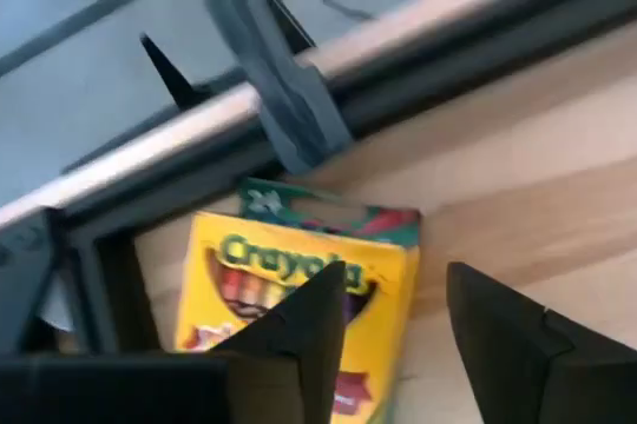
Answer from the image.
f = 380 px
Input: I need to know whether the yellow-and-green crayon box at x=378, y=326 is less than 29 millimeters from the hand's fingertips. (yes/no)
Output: Yes.
